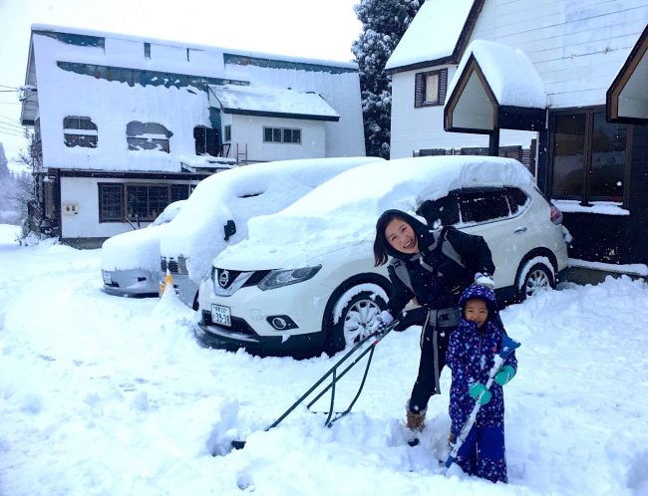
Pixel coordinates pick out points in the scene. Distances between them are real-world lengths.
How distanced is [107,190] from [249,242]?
52.0 feet

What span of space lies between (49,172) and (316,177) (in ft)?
48.0

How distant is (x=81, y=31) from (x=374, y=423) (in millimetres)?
20610

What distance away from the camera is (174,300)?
728 cm

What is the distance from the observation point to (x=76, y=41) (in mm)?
19750

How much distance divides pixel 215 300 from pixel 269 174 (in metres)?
3.15

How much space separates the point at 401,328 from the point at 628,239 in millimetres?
4552

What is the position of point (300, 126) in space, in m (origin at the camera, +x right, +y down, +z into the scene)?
(-0.98, -5.07, 22.58)

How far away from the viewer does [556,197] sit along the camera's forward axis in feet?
31.5

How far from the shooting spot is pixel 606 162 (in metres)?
9.08

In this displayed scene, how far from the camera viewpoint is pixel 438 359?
368cm

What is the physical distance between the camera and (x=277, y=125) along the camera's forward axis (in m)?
22.1

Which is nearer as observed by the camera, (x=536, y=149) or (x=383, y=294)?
(x=383, y=294)

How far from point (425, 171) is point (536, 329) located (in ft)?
7.04

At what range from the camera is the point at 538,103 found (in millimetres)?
9328

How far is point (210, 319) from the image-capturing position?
5793mm

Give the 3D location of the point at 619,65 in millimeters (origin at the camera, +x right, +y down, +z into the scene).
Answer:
(4599, -2846, 8398)

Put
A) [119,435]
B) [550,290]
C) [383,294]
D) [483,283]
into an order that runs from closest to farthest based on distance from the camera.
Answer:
[483,283]
[119,435]
[383,294]
[550,290]

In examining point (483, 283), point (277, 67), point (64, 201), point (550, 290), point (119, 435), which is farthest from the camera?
point (277, 67)

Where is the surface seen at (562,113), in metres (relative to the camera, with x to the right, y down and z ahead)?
(4.12, -2.33, 9.31)

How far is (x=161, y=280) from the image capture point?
28.3 feet

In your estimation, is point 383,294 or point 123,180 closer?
point 383,294

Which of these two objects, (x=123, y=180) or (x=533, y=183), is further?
(x=123, y=180)
